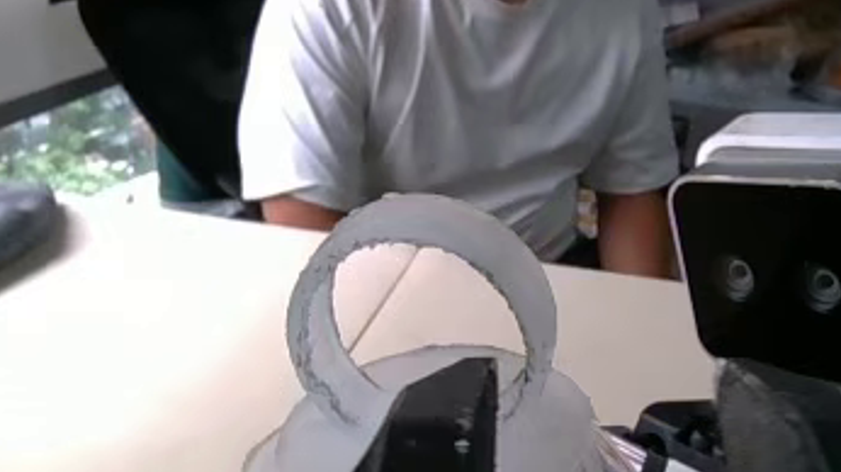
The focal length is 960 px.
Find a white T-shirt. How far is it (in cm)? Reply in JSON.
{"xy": [467, 52], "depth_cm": 97.2}
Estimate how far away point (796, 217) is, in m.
0.17
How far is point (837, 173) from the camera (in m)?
0.16
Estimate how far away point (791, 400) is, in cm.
8.9
